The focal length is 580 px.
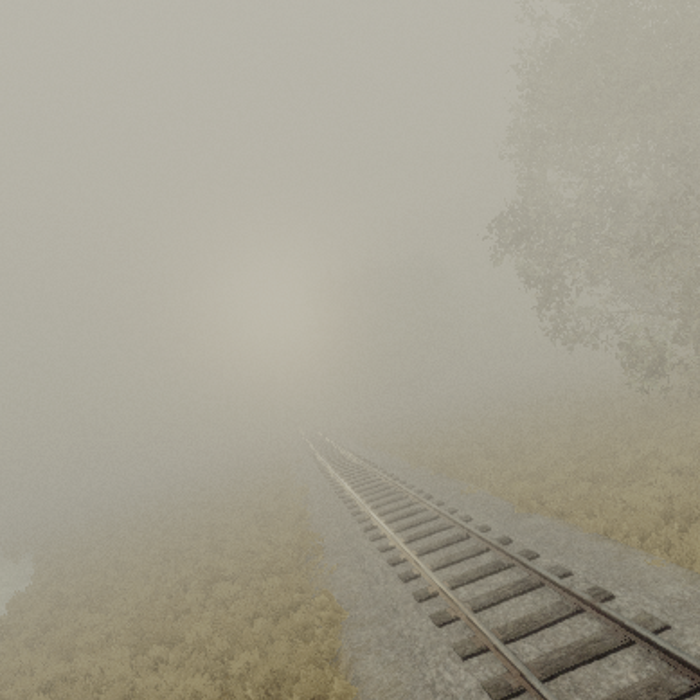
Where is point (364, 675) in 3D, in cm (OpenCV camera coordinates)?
(23, 503, 841)

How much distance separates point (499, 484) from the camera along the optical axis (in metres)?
18.3

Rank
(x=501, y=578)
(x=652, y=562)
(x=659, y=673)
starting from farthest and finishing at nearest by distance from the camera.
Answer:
(x=501, y=578) → (x=652, y=562) → (x=659, y=673)

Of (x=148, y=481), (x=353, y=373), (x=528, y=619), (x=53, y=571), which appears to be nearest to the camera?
(x=528, y=619)

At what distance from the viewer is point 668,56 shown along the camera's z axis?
21158 mm

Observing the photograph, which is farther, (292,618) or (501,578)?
(292,618)

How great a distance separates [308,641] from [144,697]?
10.2ft

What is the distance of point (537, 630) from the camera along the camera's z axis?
772 centimetres

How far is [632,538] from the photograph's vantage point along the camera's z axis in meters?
10.3

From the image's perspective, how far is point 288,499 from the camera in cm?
2745

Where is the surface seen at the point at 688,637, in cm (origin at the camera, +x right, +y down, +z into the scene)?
(418, 357, 648)

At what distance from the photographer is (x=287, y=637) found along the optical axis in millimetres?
10820

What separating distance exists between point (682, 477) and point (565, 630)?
7.52 m

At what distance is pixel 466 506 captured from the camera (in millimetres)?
15653

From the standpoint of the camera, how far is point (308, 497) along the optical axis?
2561cm

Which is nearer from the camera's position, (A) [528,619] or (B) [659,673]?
(B) [659,673]

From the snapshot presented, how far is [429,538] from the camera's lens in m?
13.6

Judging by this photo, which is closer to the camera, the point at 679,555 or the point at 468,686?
the point at 468,686

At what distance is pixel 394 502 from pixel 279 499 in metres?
10.2

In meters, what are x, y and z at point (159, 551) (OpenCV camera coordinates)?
(-8.11, 8.78, 24.72)
